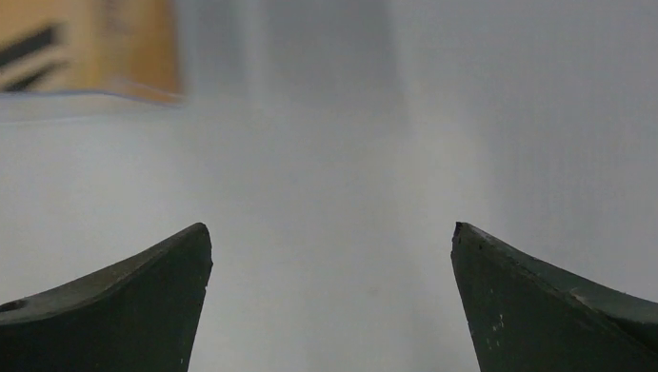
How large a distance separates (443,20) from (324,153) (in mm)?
87

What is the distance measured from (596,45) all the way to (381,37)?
0.329 feet

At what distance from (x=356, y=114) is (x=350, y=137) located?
0.012 m

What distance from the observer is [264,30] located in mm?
209

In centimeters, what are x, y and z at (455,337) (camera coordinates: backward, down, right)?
(-20.4, 7.6, 6.4)

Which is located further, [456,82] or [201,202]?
[201,202]

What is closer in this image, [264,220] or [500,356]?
[500,356]

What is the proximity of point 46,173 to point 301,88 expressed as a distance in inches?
6.04

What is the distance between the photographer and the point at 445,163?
0.658 feet

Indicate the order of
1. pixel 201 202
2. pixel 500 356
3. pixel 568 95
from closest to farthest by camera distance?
pixel 500 356 → pixel 568 95 → pixel 201 202

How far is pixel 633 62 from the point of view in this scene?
0.187 m

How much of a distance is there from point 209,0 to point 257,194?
104 millimetres

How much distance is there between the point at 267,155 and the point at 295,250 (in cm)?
5.1

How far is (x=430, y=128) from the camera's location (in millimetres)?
201

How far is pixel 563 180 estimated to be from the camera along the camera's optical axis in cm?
19.4

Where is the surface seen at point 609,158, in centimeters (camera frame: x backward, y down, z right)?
(-19.0, -1.3, 13.2)

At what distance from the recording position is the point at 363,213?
0.207m

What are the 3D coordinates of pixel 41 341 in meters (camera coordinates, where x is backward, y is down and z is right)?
(-0.063, 0.024, -0.044)

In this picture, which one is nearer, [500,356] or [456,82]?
[500,356]

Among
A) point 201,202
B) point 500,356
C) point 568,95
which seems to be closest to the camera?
point 500,356

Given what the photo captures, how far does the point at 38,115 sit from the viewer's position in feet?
0.734

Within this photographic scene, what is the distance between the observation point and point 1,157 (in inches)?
9.19

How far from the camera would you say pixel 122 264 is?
0.344 ft
